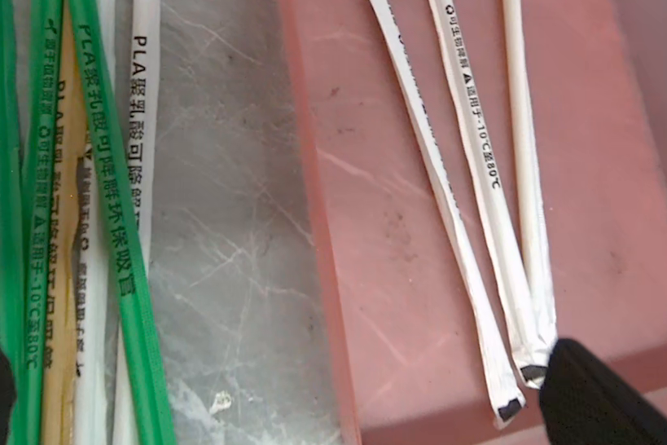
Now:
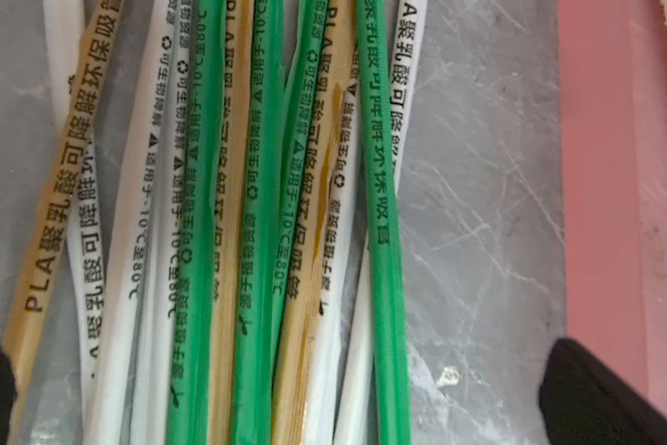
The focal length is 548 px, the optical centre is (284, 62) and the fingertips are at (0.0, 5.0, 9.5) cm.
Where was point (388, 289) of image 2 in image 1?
[138, 336]
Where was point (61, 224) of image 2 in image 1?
out of view
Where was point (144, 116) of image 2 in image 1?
out of view
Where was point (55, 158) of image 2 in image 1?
out of view
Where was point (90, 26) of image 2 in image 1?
out of view
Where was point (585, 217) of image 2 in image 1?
[330, 220]
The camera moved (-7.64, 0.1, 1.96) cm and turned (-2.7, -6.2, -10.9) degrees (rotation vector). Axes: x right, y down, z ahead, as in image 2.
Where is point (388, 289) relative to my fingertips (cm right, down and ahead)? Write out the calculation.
Same point in image 1: (138, 336)
Lens distortion: small
Without the rotation = (138, 336) rotated by (2.7, 6.2, 10.9) degrees = (158, 273)
Disparity in x = 158 − 388 = -230 px
Pixels from centre = 158 − 284 = -126 px
Depth = (focal length × move right − pixels from centre × move ahead) ÷ disparity = (548 × (-7.64) − (-126) × 1.96) ÷ (-230) = (-4186.72 − (-246.96)) ÷ (-230) = -3939.76 ÷ (-230) = 17.1 cm
Right of the camera ≈ 3.2 cm
Down from the camera ≈ 6.7 cm
From the fingertips = (right, down, depth) − fingertips = (3.2, 6.7, 17.1) − (0.0, 5.0, 9.5) = (3.2, 1.7, 7.6) cm
Between the fingers? no
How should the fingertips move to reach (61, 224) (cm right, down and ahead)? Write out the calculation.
Same point in image 1: out of view, so can't triangulate
Estimated depth ≈ 16.0 cm
Right of the camera ≈ -6.5 cm
Down from the camera ≈ 4.4 cm
From the fingertips = (right, down, depth) − fingertips = (-6.5, 4.4, 16.0) − (0.0, 5.0, 9.5) = (-6.5, -0.6, 6.5) cm
Between the fingers? no
